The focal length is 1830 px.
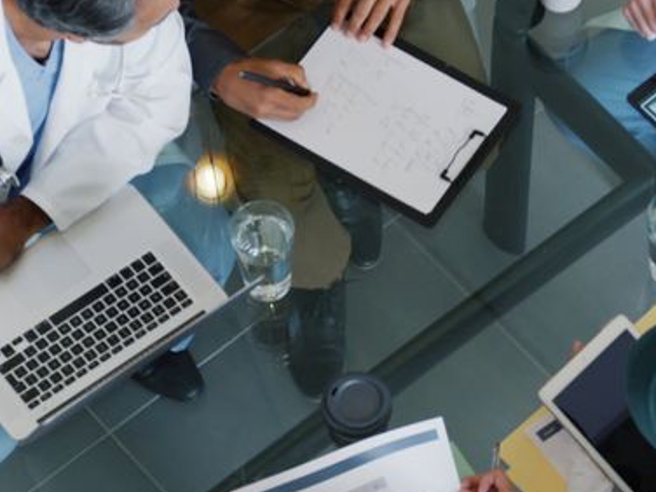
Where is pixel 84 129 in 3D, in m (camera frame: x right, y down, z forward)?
(-0.32, -0.15, 2.51)

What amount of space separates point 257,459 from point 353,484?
0.18 metres

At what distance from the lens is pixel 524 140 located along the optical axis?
252 cm

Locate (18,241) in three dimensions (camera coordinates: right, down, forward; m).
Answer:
(-0.40, 0.00, 2.45)

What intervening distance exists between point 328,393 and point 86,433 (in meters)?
0.32

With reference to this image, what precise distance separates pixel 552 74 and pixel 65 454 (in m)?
0.85

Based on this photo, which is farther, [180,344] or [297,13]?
[297,13]

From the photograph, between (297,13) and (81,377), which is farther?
(297,13)

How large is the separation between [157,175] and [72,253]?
177 mm

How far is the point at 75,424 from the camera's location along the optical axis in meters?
2.37

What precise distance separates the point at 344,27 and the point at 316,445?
597 mm

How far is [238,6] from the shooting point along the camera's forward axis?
282cm

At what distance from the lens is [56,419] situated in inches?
92.4

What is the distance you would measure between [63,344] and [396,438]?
1.45 ft

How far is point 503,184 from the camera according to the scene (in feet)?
8.19

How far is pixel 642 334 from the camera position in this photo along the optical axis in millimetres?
2302

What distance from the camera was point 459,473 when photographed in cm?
231

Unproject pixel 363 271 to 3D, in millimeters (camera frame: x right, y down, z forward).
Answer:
(48, 34, 2449)

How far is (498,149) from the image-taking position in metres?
2.50

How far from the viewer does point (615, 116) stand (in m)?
2.55
